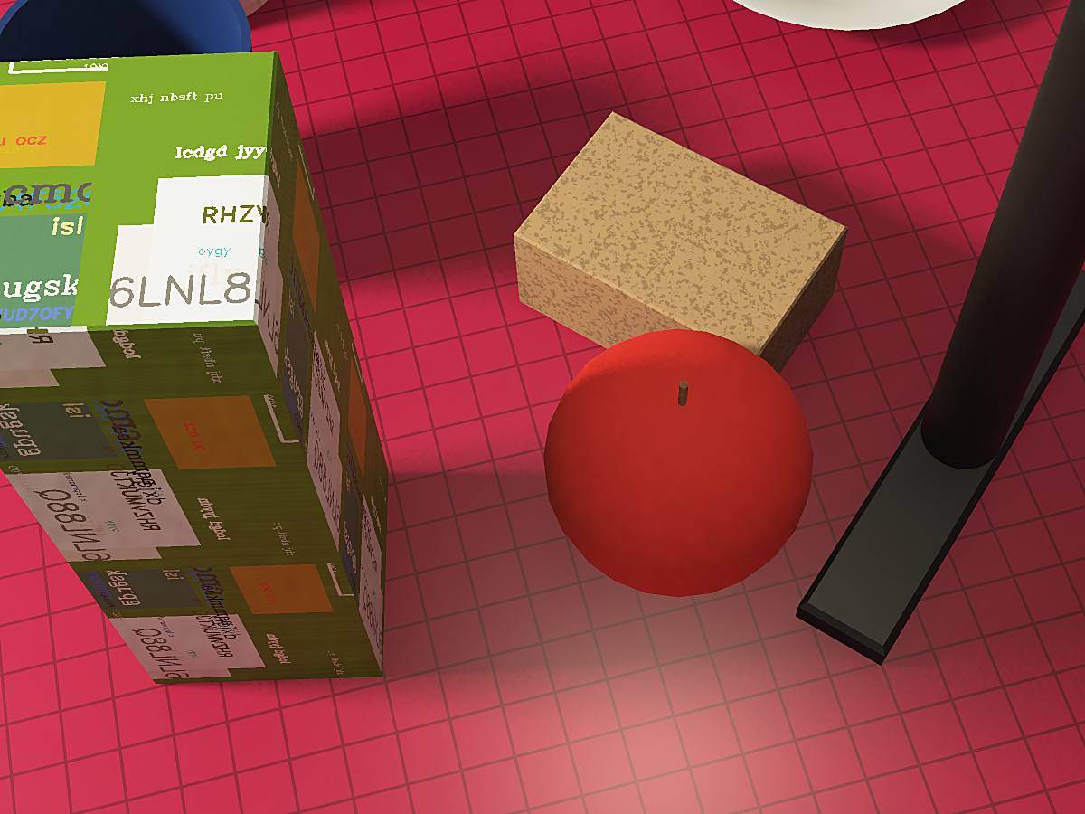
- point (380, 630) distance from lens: 505 mm
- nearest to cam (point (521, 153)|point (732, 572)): point (732, 572)
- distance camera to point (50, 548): 533 mm
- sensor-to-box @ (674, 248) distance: 531 mm
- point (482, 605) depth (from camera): 518 mm
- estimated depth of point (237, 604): 453 mm
